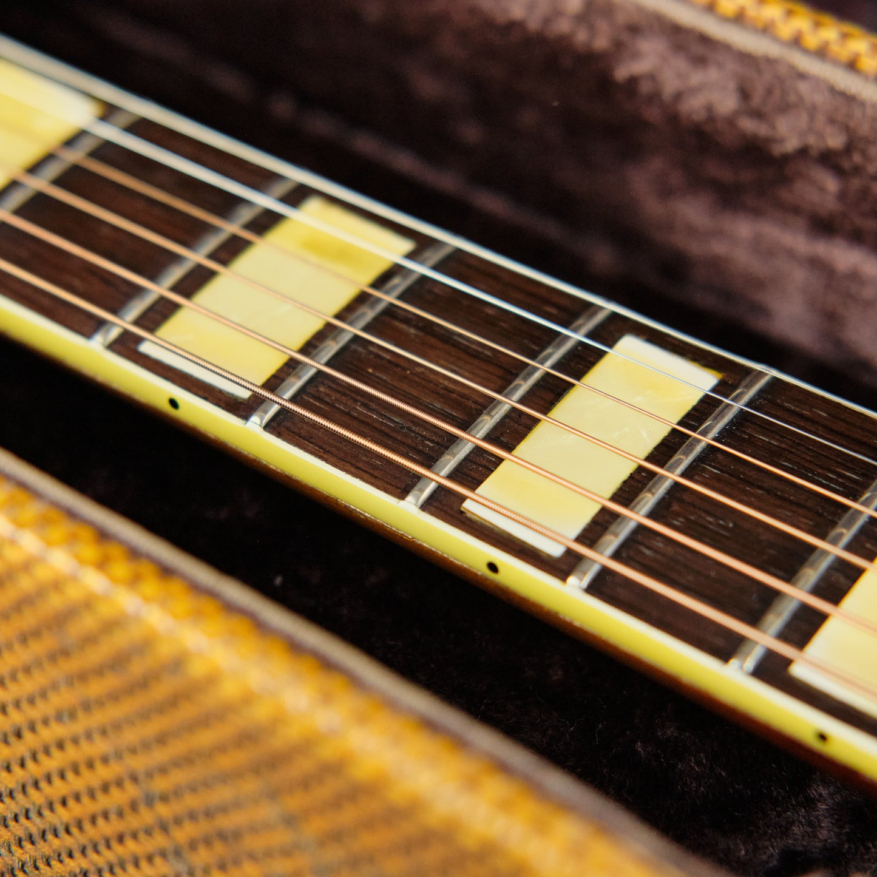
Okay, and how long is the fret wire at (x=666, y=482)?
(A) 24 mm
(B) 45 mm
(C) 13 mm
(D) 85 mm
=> (B) 45 mm
